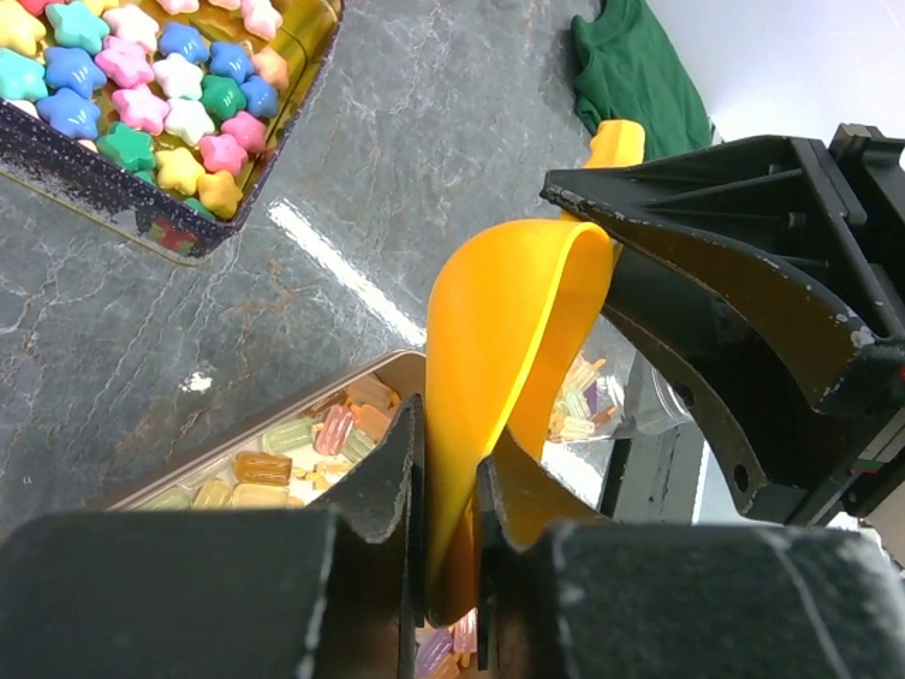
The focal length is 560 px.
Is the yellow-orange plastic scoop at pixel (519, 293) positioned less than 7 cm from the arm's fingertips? Yes
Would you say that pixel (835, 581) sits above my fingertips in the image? No
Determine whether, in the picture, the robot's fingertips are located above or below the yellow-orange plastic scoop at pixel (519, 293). Below
